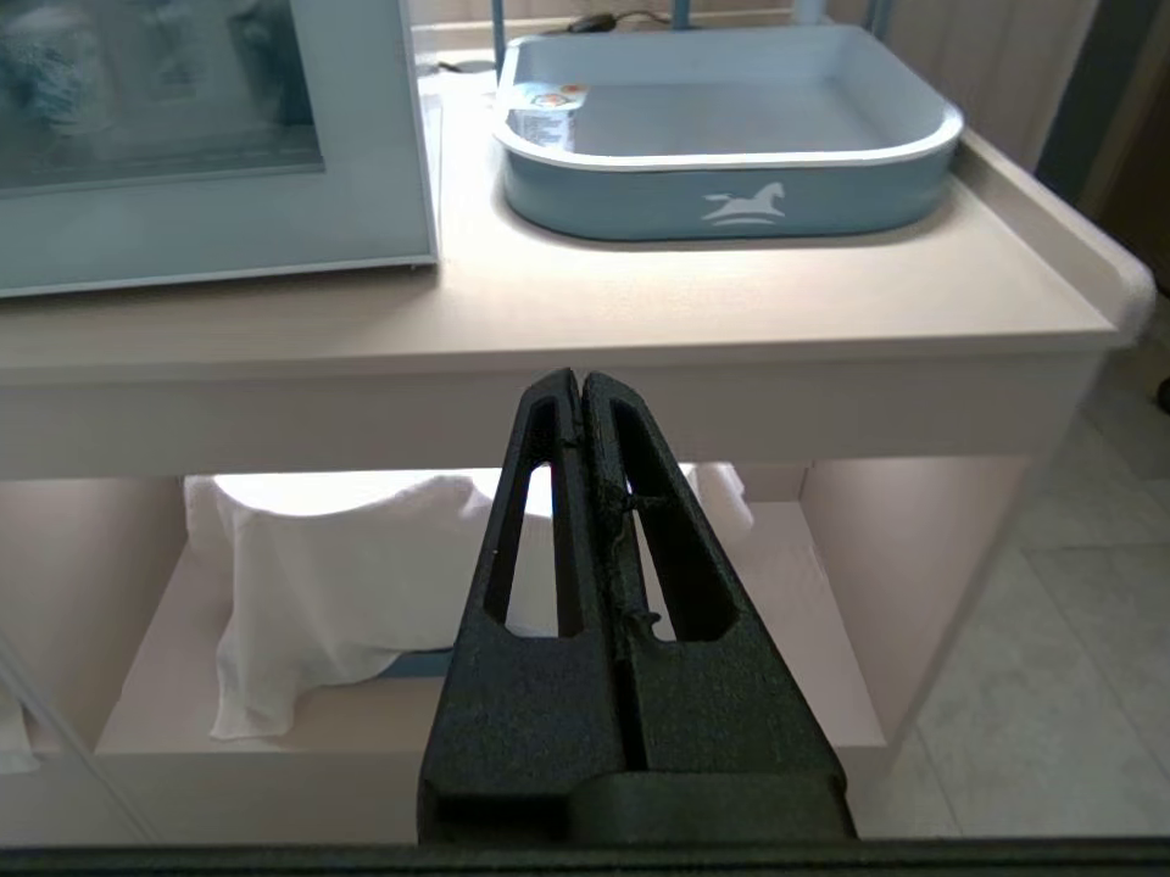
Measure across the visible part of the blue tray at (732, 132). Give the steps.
Physical size ≈ 32.9 cm
Endpoints: (496, 140), (964, 125)
Size in pixels = √((964 − 496)² + (140 − 125)²) = 468 px
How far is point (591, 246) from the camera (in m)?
0.563
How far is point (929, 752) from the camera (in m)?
1.189
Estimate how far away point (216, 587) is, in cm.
96.6
